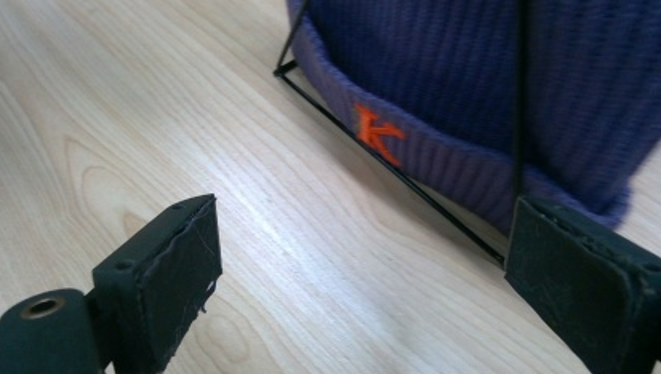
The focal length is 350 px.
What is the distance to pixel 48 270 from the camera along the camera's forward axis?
0.170 meters

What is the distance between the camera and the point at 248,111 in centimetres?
22.7

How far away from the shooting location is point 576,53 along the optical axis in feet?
0.336

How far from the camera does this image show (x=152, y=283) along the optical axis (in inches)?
2.44

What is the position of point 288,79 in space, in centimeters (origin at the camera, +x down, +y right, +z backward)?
(-7.4, -2.9, -23.9)

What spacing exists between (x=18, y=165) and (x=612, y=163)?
11.32 inches

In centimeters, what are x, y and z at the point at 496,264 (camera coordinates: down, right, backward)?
(4.0, 8.5, -17.7)

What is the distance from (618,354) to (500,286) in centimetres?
12.0

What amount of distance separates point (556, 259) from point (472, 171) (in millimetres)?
86

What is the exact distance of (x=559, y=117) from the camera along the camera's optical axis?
4.62 inches

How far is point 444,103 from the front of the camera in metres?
0.159

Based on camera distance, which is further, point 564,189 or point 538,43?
point 564,189

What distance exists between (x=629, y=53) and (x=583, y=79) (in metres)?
0.012

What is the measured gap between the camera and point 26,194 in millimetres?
191

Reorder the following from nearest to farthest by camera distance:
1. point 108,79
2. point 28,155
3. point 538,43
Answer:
point 538,43, point 28,155, point 108,79

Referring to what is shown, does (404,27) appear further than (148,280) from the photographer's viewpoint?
Yes

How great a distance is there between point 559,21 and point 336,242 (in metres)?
0.129

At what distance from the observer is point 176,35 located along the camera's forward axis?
265 mm

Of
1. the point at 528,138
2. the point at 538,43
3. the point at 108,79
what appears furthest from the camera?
the point at 108,79

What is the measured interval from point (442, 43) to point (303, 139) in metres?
0.101

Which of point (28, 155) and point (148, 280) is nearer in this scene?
point (148, 280)

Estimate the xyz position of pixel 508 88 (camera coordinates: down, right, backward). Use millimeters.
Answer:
(-39, 70, -135)

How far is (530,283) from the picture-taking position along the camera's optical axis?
80 millimetres
